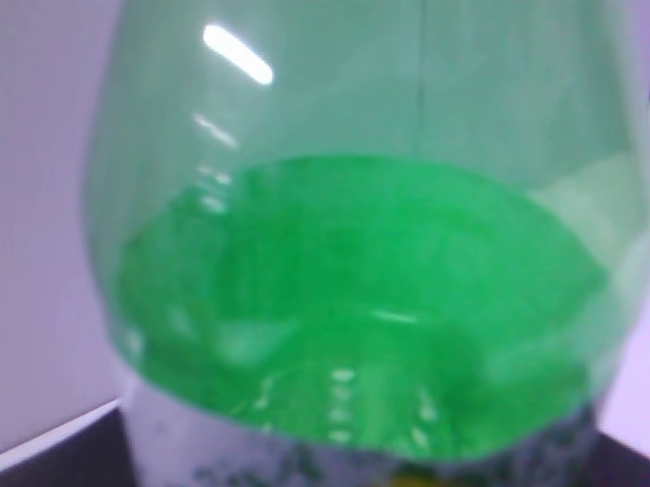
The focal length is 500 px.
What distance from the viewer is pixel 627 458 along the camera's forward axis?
68 millimetres

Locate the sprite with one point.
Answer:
(356, 255)

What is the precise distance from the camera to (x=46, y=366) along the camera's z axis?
9.96 inches

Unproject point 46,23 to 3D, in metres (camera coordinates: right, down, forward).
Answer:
(-0.133, -0.097, 0.238)

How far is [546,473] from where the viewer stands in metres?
0.066

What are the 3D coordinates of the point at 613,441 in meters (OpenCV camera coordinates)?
(0.041, 0.030, 0.072)

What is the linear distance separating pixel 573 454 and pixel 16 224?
0.853ft

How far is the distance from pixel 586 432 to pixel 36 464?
0.250 feet

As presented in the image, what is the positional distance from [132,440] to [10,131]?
22.0cm

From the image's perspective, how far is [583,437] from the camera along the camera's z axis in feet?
0.243

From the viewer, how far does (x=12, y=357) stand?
245 millimetres

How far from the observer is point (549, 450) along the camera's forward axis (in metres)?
0.070

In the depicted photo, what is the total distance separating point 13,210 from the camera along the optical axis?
24.5cm

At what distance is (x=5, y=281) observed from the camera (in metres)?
0.248
